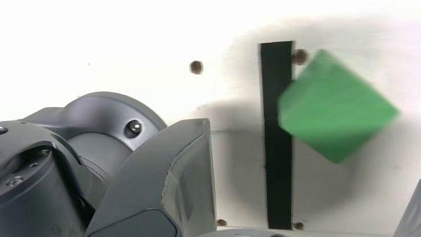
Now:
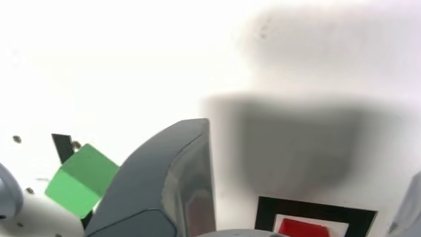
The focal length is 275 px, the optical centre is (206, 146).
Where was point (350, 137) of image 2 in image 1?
out of view
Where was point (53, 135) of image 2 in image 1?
[261, 45]
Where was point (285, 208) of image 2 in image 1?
out of view
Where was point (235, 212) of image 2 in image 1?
out of view
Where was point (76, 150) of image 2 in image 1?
[296, 67]
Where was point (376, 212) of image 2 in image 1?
out of view
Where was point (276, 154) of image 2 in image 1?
out of view
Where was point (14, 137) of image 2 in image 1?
[192, 65]
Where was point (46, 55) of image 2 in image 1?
out of view
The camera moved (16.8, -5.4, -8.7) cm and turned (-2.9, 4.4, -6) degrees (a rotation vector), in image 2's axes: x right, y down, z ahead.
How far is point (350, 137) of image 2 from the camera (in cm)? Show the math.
Same point in image 1: out of view, so can't triangulate
Estimated depth: about 19.6 cm
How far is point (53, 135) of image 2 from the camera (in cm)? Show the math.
Same point in image 1: (261, 45)
Lens distortion: small
Corrected for the turn = (261, 45) rotated by (2.9, -4.4, 6) degrees = (251, 36)
Shift in x = 251 - 53 = 198 px
Pixels from centre = 251 - 206 = 45 px
Depth = (focal length * move right - pixels from centre * move ahead) / shift = (275 * 16.8 - 45 * (-8.7)) / 198 = (4620 - (-391.5)) / 198 = 5011.5 / 198 = 25.3 cm
